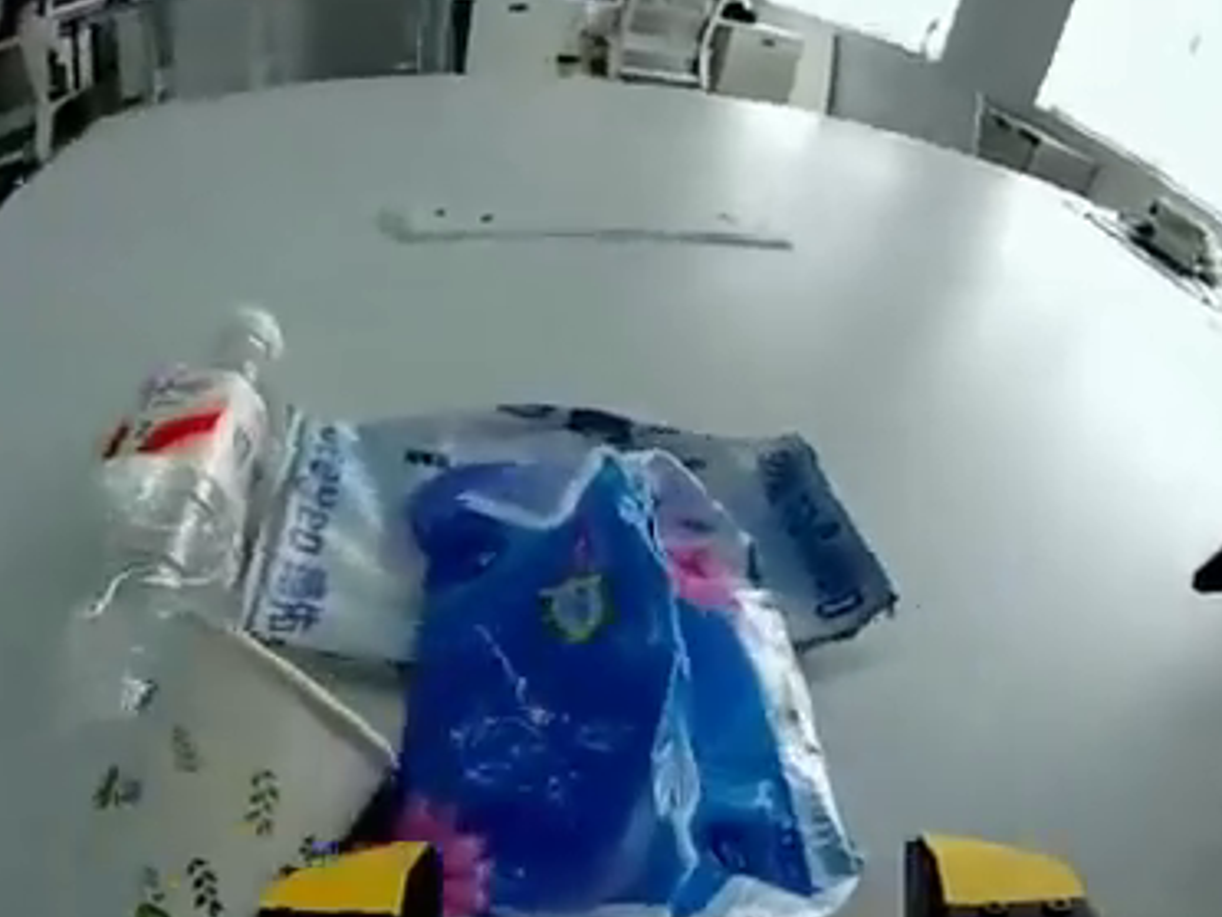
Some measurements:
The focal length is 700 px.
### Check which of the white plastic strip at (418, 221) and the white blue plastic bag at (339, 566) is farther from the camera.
white plastic strip

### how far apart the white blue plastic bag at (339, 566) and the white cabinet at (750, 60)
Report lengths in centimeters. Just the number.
344.7

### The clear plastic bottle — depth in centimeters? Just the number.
17.1

